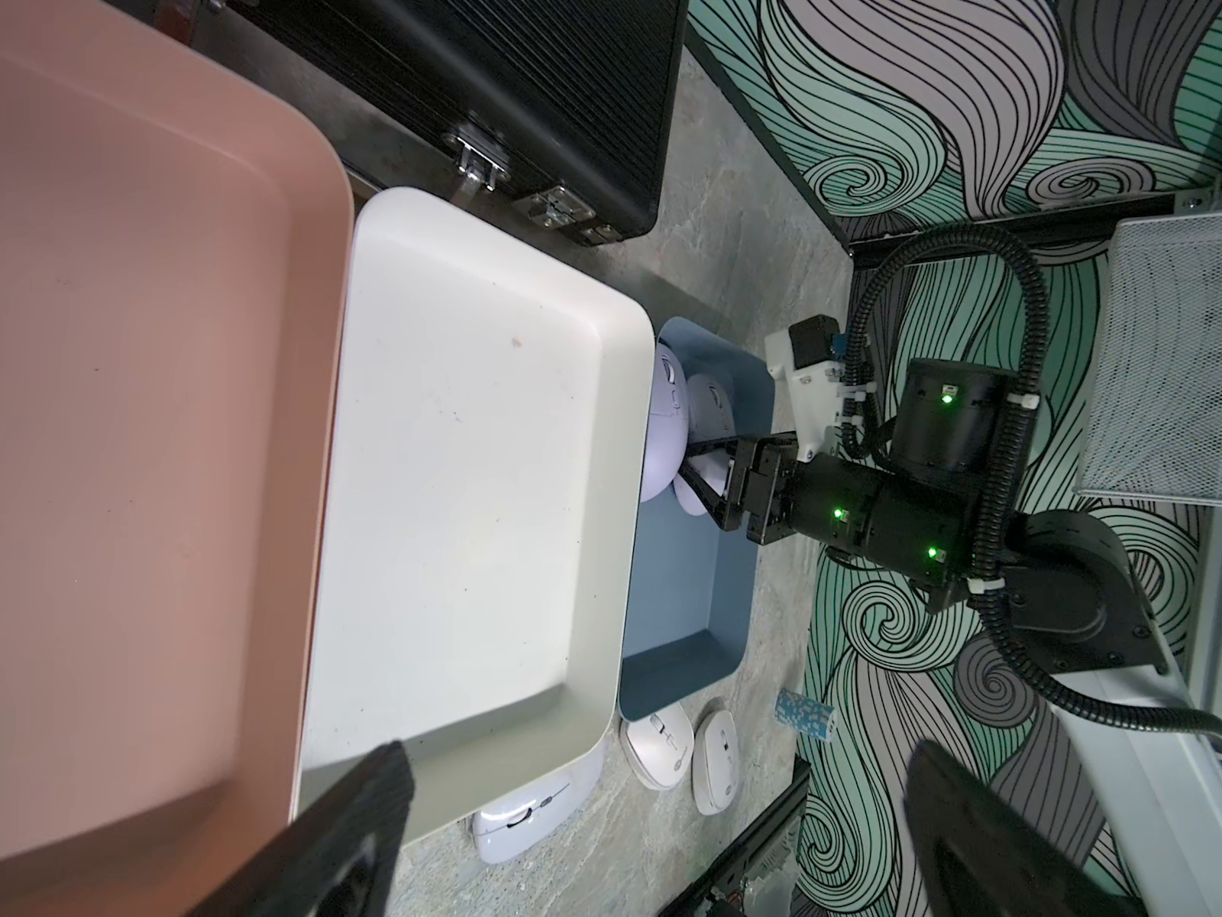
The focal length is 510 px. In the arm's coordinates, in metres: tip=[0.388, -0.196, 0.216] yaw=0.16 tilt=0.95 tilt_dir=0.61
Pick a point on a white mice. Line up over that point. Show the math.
White mice: pixel (657, 740)
Spot straight below the gripper: (322, 582)
Gap right in the image ≈ 0.237 m
Gap up in the image ≈ -0.189 m
Image right, in the arm's axes = (cos(yaw), sin(yaw)) = (cos(0.16), sin(0.16)) = (0.987, 0.159)
Image up, in the arm's axes = (-sin(yaw), cos(yaw)) = (-0.159, 0.987)
Move = gap right × image right + gap up × image up = 0.237 × (0.987, 0.159) + (-0.189) × (-0.159, 0.987) = (0.264, -0.149) m
Target = tip + move = (0.388, -0.196) + (0.264, -0.149) = (0.652, -0.345) m
Length of the move = √(0.264² + (-0.149)²) = 0.303 m
Lined up already (within 0.02 m)? 0.303 ≥ 0.02, so no
